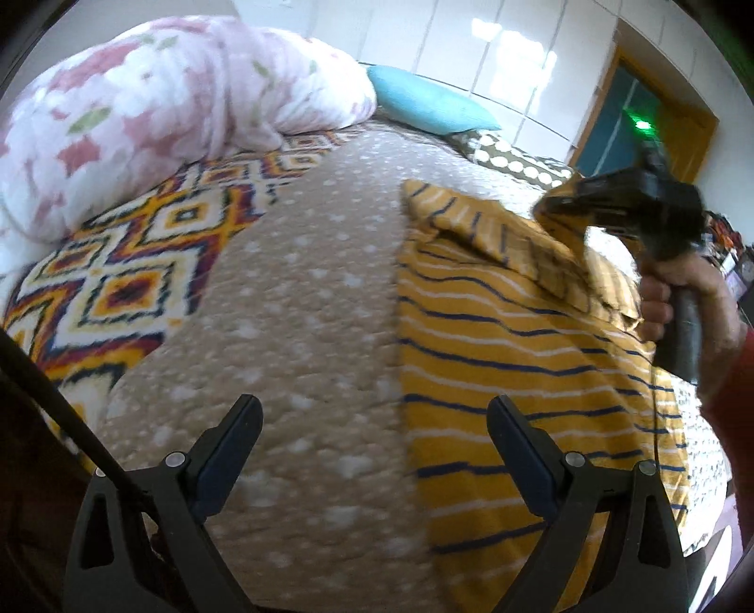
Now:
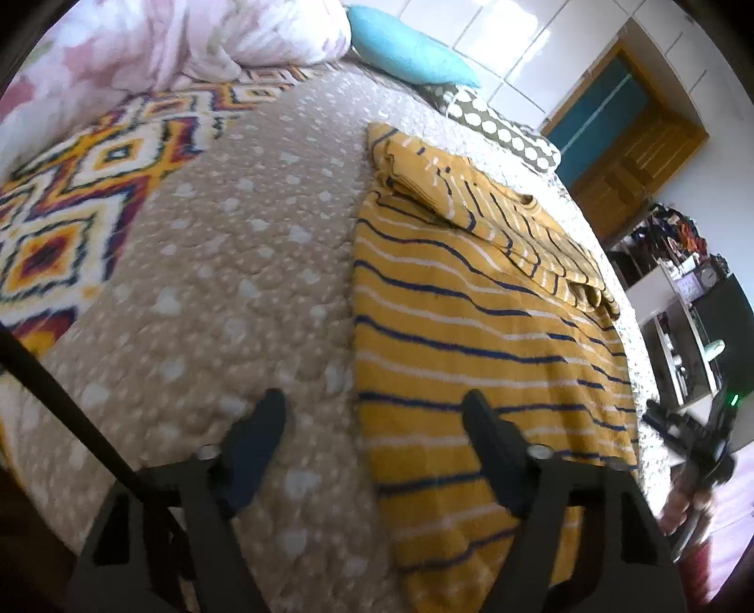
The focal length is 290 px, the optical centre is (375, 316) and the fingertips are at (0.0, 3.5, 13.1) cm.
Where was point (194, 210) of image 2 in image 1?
[262, 262]
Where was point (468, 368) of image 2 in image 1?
[502, 381]
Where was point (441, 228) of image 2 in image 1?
[474, 266]
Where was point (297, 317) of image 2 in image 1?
[352, 342]
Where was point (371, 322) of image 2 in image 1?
[414, 344]
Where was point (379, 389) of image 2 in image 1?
[421, 394]
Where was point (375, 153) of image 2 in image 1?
[412, 207]
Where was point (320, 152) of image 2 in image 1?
[363, 211]
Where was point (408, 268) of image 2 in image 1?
[445, 301]
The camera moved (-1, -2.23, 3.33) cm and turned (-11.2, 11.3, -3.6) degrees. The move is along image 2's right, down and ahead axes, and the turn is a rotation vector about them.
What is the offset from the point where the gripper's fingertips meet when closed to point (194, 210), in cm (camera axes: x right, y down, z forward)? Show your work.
In image 1: (262, 262)
Lens distortion: too large to triangulate
Estimated depth ≈ 15.6 cm
Right of the camera ≈ -12.0 cm
Down from the camera ≈ -7.1 cm
Offset = (right, down, depth) - fingertips = (-12.0, -7.1, 15.6) - (0.0, 3.5, 13.1) = (-12.0, -10.6, 2.5) cm
Between the fingers? no
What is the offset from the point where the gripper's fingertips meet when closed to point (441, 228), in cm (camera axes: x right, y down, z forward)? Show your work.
In image 1: (474, 266)
Lens distortion: too large to triangulate
Estimated depth ≈ 23.5 cm
Right of the camera ≈ 5.7 cm
Down from the camera ≈ -7.5 cm
Offset = (right, down, depth) - fingertips = (5.7, -7.5, 23.5) - (0.0, 3.5, 13.1) = (5.7, -11.0, 10.4) cm
Between the fingers? no
